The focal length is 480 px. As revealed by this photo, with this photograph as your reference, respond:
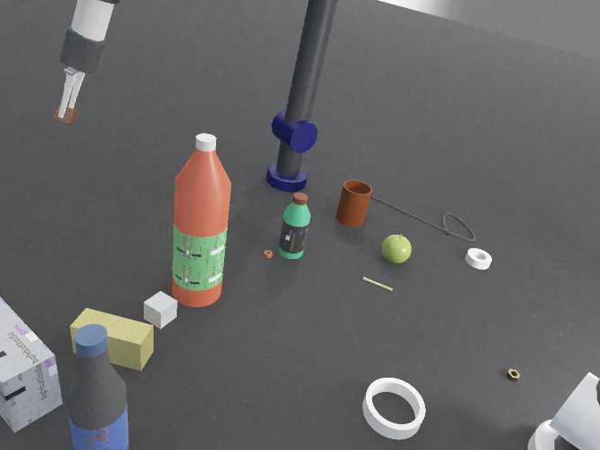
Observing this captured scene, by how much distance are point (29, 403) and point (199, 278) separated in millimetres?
299

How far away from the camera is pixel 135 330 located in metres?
0.74

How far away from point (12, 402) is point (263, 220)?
640 millimetres

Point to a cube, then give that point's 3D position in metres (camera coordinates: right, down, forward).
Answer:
(160, 310), at (-0.229, 0.140, 0.809)

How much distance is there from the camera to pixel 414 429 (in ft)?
2.33

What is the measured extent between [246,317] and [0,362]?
1.239ft

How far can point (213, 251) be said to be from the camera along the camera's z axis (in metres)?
0.82

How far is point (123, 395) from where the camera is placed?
0.55m

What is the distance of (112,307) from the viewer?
0.85 metres

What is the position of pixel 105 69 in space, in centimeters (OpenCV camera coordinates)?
(-71.0, -57.2, 181.8)

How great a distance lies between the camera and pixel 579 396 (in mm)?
638

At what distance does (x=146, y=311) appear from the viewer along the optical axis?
82.4 centimetres

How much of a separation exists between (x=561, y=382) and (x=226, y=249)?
702mm

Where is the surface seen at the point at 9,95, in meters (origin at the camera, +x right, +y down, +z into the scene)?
(-0.862, -0.387, 1.492)

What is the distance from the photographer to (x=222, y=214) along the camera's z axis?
2.607 feet

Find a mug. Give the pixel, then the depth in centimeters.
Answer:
(354, 203), 115.1 centimeters
